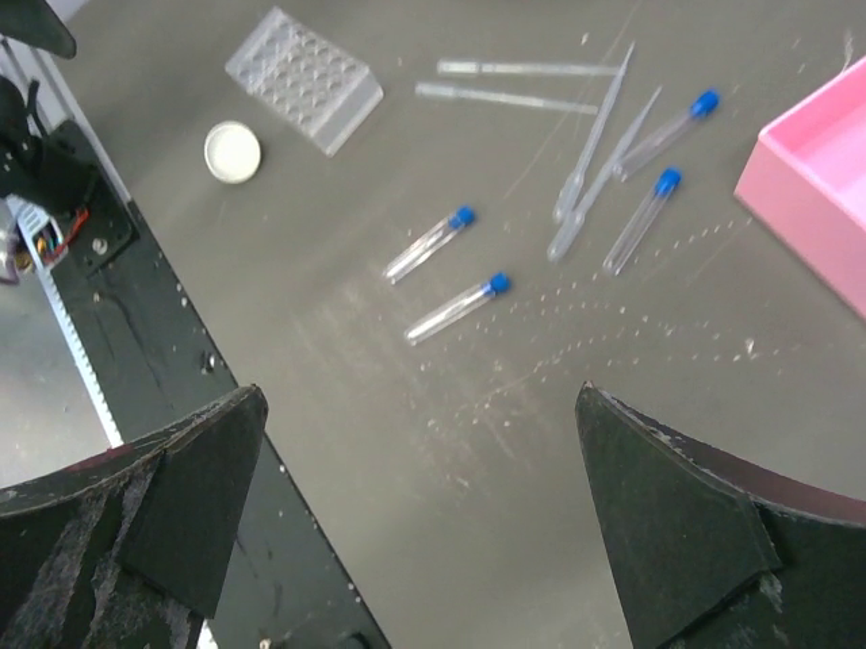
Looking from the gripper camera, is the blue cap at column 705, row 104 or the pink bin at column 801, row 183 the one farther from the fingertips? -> The blue cap.
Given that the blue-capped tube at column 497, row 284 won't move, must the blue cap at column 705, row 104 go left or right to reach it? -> Left.
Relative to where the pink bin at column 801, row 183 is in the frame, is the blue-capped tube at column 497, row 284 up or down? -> Down.
